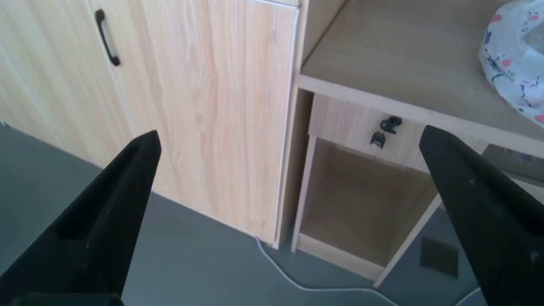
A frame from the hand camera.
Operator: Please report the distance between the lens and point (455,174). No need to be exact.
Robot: 4 in
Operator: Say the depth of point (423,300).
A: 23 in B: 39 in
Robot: B: 39 in
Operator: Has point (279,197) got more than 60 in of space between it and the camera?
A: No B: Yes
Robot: A: No
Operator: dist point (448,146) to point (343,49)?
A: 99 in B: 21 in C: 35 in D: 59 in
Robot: B: 21 in
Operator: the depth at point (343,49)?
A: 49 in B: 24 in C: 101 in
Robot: B: 24 in
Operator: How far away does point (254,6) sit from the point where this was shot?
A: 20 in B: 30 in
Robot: A: 20 in
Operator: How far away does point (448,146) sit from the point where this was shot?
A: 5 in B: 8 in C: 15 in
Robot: A: 5 in
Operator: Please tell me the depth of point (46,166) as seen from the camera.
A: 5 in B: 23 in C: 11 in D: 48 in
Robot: D: 48 in
